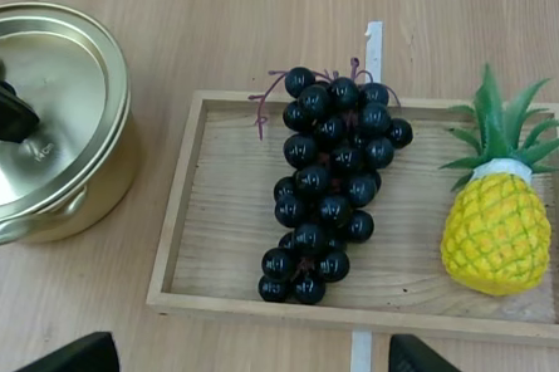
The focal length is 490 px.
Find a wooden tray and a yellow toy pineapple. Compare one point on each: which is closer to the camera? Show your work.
Wooden tray: pixel (220, 225), depth: about 33.0 cm
Yellow toy pineapple: pixel (496, 238), depth: about 25.1 cm
Compare the depths: 25.1 < 33.0
Closer to the camera: yellow toy pineapple
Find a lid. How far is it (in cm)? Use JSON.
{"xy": [63, 64], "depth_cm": 31.2}
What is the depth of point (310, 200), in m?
0.287
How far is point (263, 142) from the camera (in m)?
0.351
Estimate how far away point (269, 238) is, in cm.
32.3
